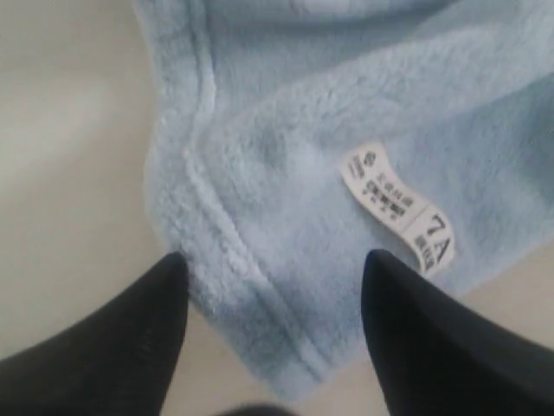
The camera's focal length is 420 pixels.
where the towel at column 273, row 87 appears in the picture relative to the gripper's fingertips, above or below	above
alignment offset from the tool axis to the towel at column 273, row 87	0 centimeters to the left; 5 centimeters up
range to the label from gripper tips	7 centimeters
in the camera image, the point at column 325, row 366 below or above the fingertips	below
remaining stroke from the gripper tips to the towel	7 centimeters
